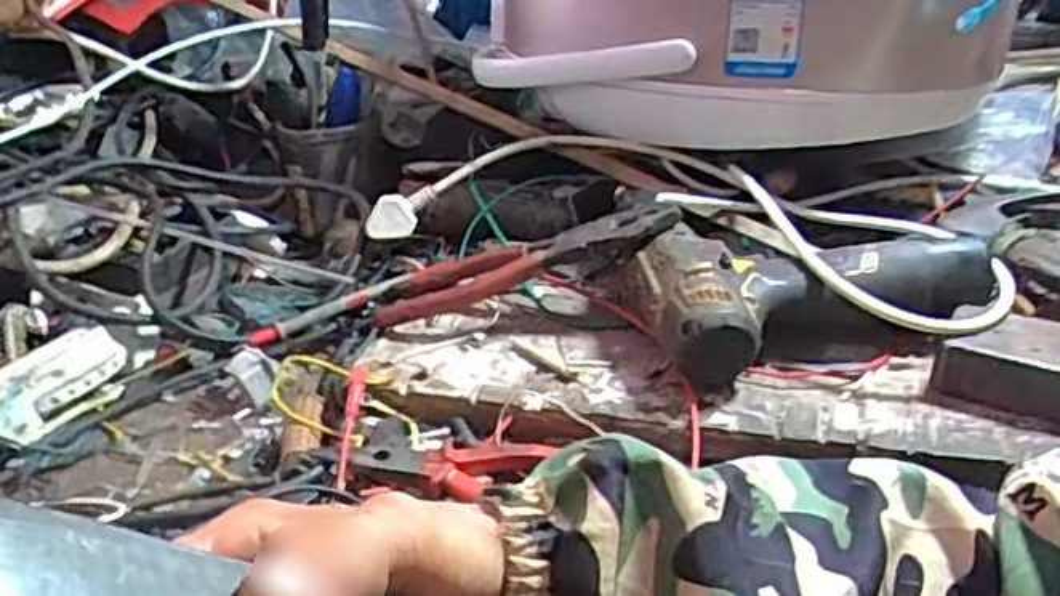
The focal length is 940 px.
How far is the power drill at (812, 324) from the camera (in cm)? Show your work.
Edges: (632, 284), (993, 300)
Real size across the view ≈ 21.0 cm
Size in the image = √((993 - 632)² + (300 - 284)²) = 361 px
Depth = focal length × real size / size in the image = 940 × 21.0 / 361 = 54.7 cm
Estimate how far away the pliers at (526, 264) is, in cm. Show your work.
Edges: (379, 307), (681, 217)
Real size across the view ≈ 20.1 cm
Size in the image = √((681 - 379)² + (307 - 217)²) = 315 px
Depth = focal length × real size / size in the image = 940 × 20.1 / 315 = 60.0 cm
